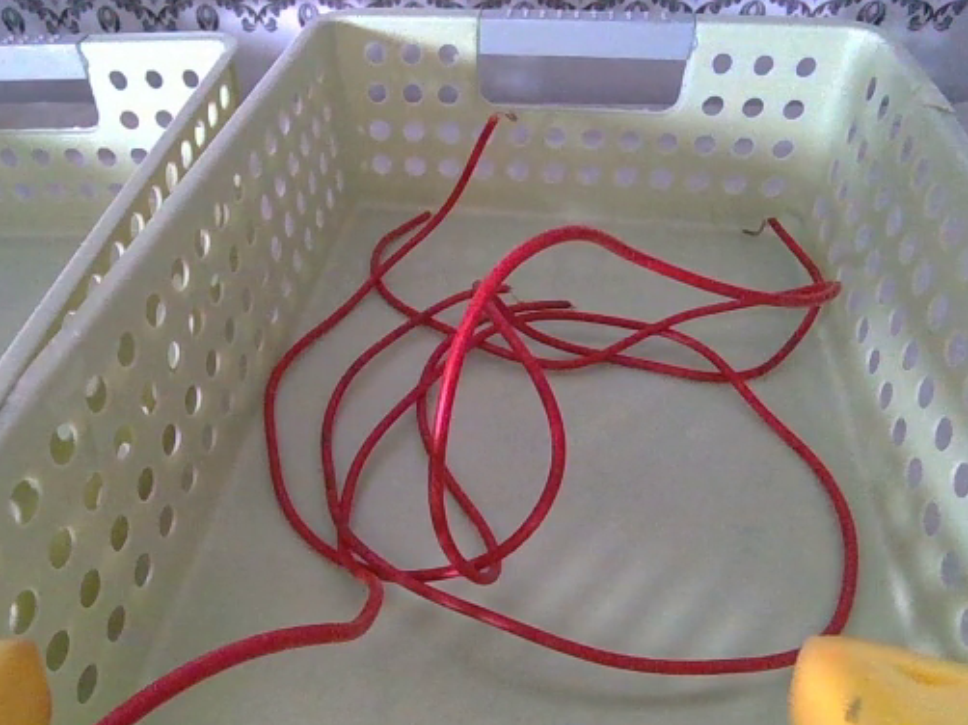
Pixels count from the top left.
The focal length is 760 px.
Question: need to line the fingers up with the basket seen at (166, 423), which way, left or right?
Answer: Looks like left.

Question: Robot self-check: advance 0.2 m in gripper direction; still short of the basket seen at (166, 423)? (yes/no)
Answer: No

